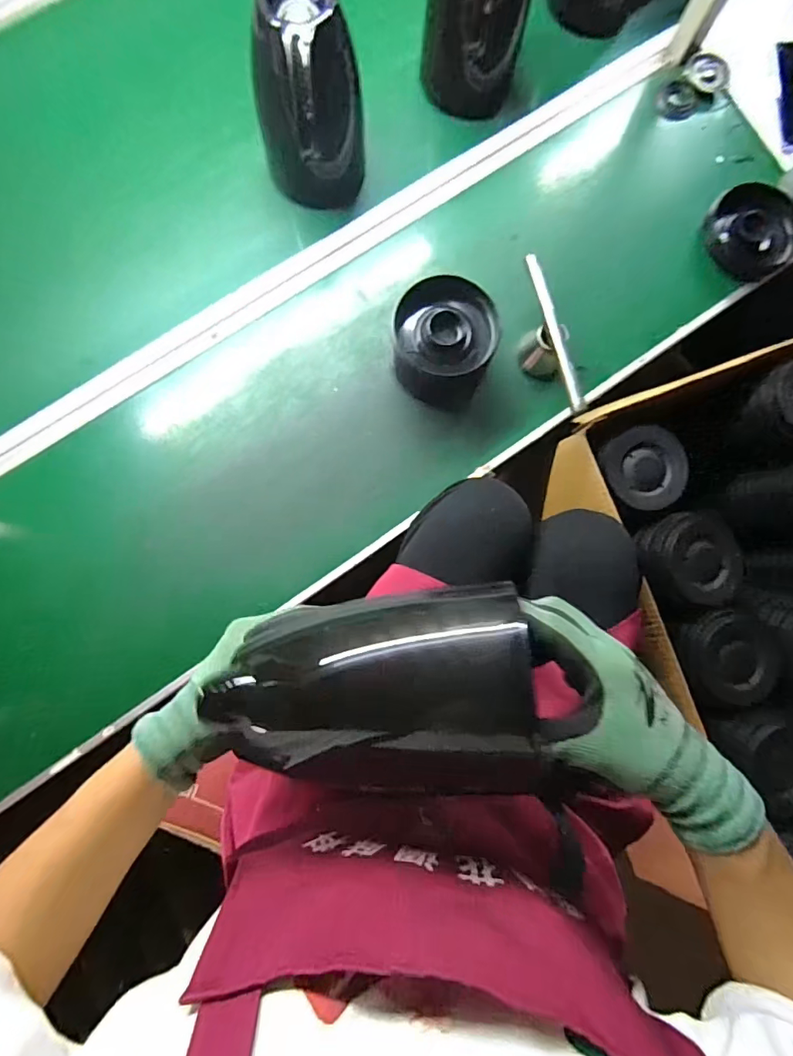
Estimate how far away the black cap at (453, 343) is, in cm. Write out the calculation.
Edges: (448, 275), (448, 411)
Physical size ≈ 16.6 cm
Apparent size = 411 − 275 = 136 px
Focal length ≈ 500 px
Distance from the camera = focal length × physical size / apparent size = 500 × 16.6 / 136 = 61.0 cm
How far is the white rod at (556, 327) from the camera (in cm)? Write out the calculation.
Edges: (532, 253), (579, 415)
Physical size ≈ 20.2 cm
Apparent size = √((579 − 532)² + (415 − 253)²) = 169 px
Distance from the camera = focal length × physical size / apparent size = 500 × 20.2 / 169 = 59.8 cm
